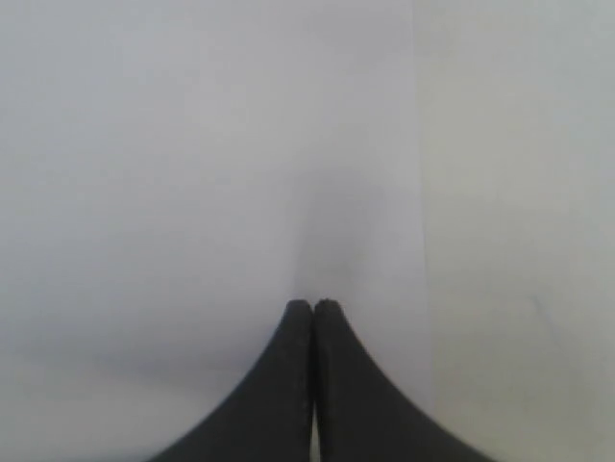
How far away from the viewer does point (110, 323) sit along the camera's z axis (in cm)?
12.7

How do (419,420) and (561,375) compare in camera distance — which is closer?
(419,420)

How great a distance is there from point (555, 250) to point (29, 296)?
0.473 feet

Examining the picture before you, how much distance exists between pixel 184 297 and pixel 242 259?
19 mm

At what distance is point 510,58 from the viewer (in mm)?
138

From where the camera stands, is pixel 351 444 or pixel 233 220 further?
pixel 233 220

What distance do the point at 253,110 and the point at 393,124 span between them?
1.57 inches

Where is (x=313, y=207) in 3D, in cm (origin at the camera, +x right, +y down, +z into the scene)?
(0.2, -0.1, 13.2)

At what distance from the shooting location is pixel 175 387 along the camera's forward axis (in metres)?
0.126

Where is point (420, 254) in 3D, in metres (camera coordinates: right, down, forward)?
(0.032, 0.013, 0.133)

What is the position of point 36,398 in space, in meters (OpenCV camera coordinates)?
(-0.070, 0.049, 0.124)

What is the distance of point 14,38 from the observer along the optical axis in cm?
13.1

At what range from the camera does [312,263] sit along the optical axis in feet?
0.429

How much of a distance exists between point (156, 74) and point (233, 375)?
0.085 m

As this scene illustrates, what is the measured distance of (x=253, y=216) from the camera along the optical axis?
13.1 cm

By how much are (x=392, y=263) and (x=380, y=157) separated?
0.030m

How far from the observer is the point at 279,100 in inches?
5.27

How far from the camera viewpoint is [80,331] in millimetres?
126

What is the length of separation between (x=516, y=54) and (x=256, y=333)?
0.356 ft

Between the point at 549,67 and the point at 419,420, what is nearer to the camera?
the point at 419,420

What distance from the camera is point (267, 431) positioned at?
65 mm
